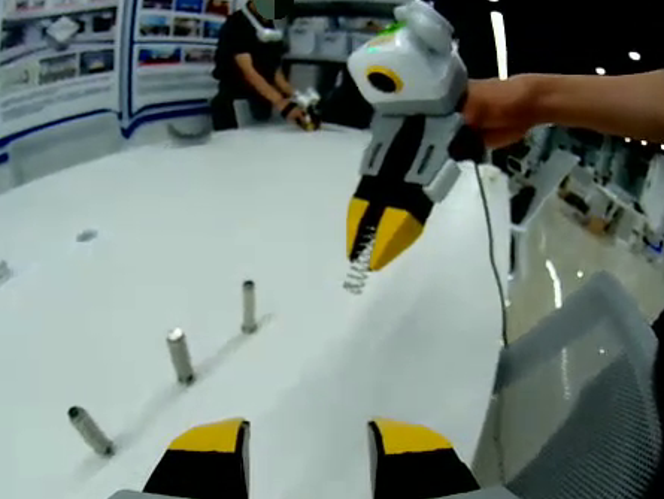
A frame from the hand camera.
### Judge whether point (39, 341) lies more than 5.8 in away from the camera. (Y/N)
Y

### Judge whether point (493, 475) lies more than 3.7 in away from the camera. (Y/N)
Y

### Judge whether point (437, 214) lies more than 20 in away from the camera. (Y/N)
Y

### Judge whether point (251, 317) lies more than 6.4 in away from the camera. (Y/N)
Y

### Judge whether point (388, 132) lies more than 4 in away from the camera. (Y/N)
Y

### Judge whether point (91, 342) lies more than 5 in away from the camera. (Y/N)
Y

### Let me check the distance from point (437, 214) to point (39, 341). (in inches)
29.4

